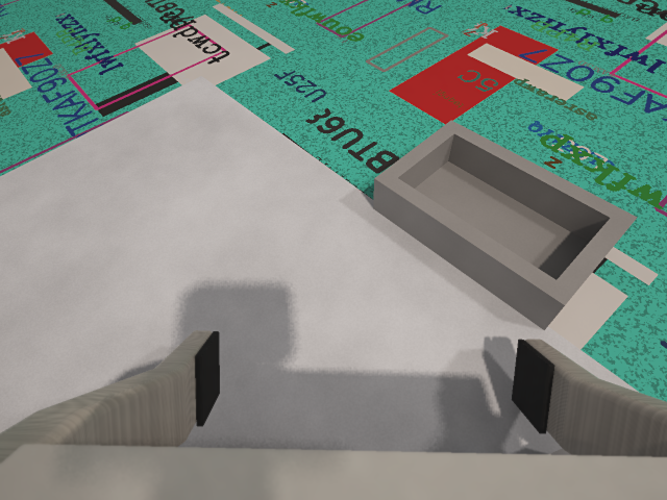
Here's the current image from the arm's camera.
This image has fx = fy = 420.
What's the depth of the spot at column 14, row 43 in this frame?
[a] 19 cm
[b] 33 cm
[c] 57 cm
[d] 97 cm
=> [b] 33 cm
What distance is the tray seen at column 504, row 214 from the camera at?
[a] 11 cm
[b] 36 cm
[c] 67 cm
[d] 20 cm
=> [d] 20 cm
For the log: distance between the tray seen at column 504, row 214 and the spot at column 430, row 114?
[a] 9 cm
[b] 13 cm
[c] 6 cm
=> [a] 9 cm
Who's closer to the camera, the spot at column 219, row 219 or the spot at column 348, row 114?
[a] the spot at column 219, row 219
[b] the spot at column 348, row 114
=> [a] the spot at column 219, row 219
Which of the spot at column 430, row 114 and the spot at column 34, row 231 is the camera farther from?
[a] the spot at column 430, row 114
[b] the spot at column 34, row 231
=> [a] the spot at column 430, row 114
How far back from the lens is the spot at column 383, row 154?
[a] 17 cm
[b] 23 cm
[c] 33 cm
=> [b] 23 cm
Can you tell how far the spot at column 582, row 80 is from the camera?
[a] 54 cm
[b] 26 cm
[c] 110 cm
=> [b] 26 cm
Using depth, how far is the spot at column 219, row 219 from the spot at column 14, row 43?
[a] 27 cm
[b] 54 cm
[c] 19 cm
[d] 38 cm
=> [a] 27 cm
